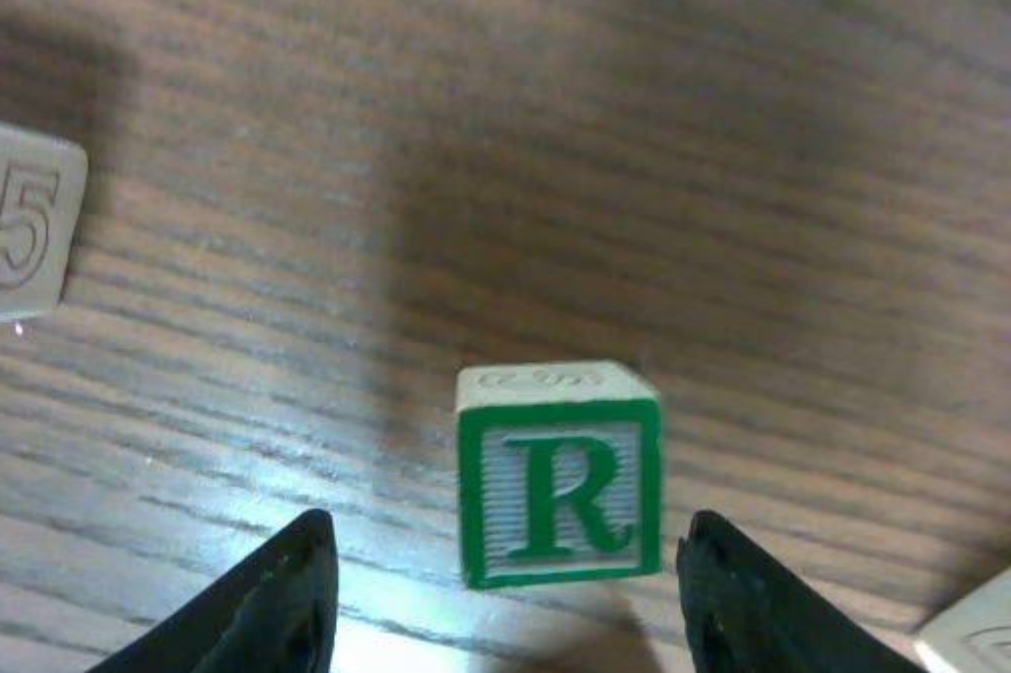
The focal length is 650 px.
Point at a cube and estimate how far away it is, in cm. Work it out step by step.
Pixel: (555, 419)
Edges: (460, 477), (660, 470)
Apparent size = √((660 − 460)² + (477 − 470)²) = 200 px
Actual size ≈ 2.9 cm
Distance = focal length × actual size / apparent size = 650 × 2.9 / 200 = 9.4 cm
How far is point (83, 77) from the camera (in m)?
0.113
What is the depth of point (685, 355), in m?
0.124
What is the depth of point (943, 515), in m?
0.131
